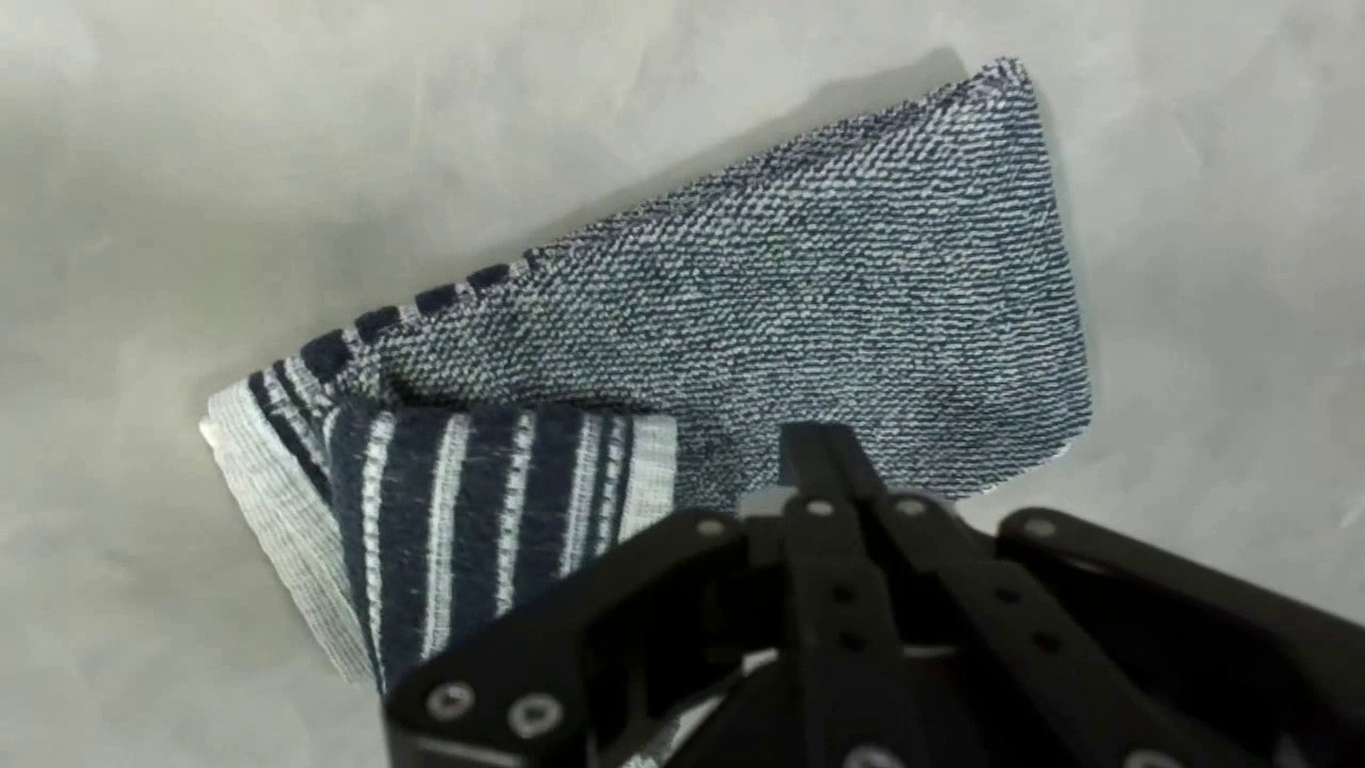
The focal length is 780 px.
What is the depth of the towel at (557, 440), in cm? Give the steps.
Physical size: about 31.8 cm
Edges: (265, 552), (1063, 247)
Apparent size = sqrt((1063 - 265)^2 + (552 - 247)^2) = 854 px
Distance from the camera = focal length * physical size / apparent size = 780 * 31.8 / 854 = 29.0 cm
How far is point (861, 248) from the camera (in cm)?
28.7
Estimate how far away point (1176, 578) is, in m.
0.11
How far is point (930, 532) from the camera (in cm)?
12.1
